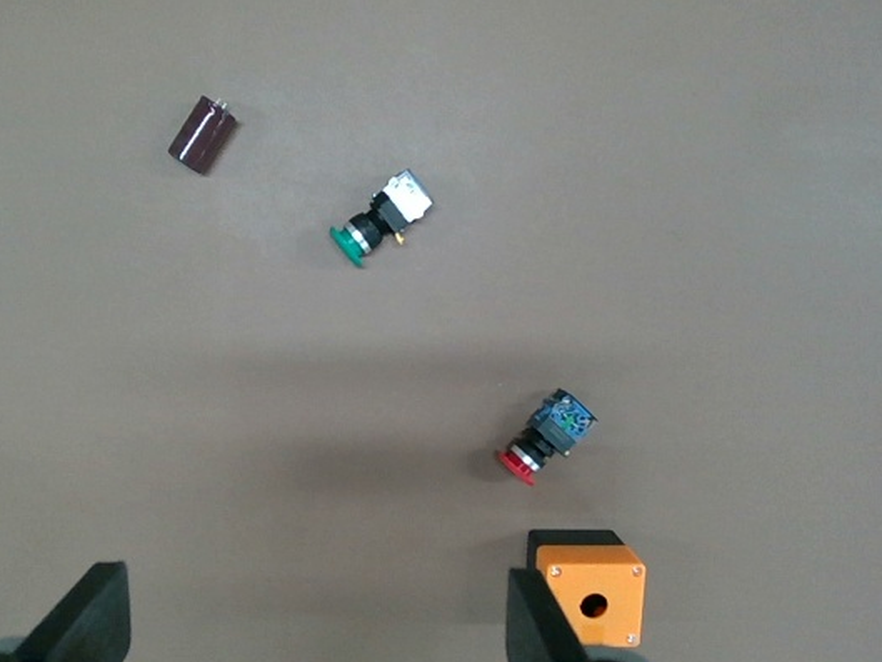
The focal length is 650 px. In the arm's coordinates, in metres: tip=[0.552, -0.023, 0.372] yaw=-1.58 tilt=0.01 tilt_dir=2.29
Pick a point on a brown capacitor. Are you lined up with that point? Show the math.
Brown capacitor: at (207, 127)
Going straight down, the gripper lands at: (352, 362)
Offset right in the picture ≈ -0.107 m
Offset up in the picture ≈ 0.184 m
Picture right, in the arm's axes = (cos(yaw), sin(yaw)) = (cos(-1.58), sin(-1.58)) = (-0.009, -1.000)
Picture up, in the arm's axes = (-sin(yaw), cos(yaw)) = (1.000, -0.009)
Move = offset right × picture right + offset up × picture up = -0.107 × (-0.009, -1.000) + 0.184 × (1.000, -0.009) = (0.185, 0.105) m
Target = tip + move = (0.552, -0.023) + (0.185, 0.105) = (0.737, 0.082) m
Length of the move = √(0.185² + 0.105²) = 0.213 m
Lined up (within 0.02 m)? 0.213 ≥ 0.02, so no
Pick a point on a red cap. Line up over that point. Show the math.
Red cap: at (507, 459)
Going straight down, the gripper lands at: (352, 362)
Offset right in the picture ≈ 0.127 m
Offset up in the picture ≈ -0.079 m
Picture right, in the arm's axes = (cos(yaw), sin(yaw)) = (cos(-1.58), sin(-1.58)) = (-0.009, -1.000)
Picture up, in the arm's axes = (-sin(yaw), cos(yaw)) = (1.000, -0.009)
Move = offset right × picture right + offset up × picture up = 0.127 × (-0.009, -1.000) + (-0.079) × (1.000, -0.009) = (-0.080, -0.126) m
Target = tip + move = (0.552, -0.023) + (-0.080, -0.126) = (0.472, -0.149) m
Length of the move = √((-0.080)² + (-0.126)²) = 0.149 m
Lined up before moving (within 0.02 m)? 0.149 ≥ 0.02, so no
